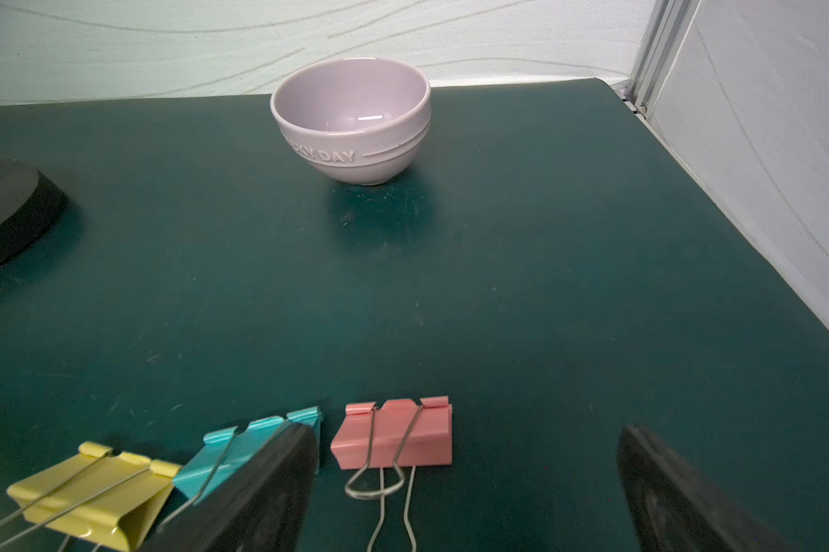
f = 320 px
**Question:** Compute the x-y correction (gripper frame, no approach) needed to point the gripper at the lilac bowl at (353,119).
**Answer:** The alignment correction needed for the lilac bowl at (353,119) in gripper coordinates is 4.0 in left and 2.7 in up.

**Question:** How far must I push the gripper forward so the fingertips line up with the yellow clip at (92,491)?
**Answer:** Only counting the approach direction, the yellow clip at (92,491) is forward of the fingertip plane by 0.7 in.

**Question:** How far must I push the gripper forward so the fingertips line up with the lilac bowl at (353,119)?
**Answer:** Only counting the approach direction, the lilac bowl at (353,119) is forward of the fingertip plane by 10.2 in.

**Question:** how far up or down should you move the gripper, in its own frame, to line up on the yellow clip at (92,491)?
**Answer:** For the arm to point straight at the yellow clip at (92,491), its up/down shift in the gripper frame is 2.1 in down.

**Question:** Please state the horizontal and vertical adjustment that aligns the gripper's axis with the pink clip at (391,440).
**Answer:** The sideways and vertical offset from the gripper's axis to the pink clip at (391,440) is 1.2 in left and 1.8 in down.

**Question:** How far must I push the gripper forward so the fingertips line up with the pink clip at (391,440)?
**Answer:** Only counting the approach direction, the pink clip at (391,440) is forward of the fingertip plane by 1.4 in.

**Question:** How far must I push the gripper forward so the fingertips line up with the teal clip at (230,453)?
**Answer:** Only counting the approach direction, the teal clip at (230,453) is forward of the fingertip plane by 1.2 in.

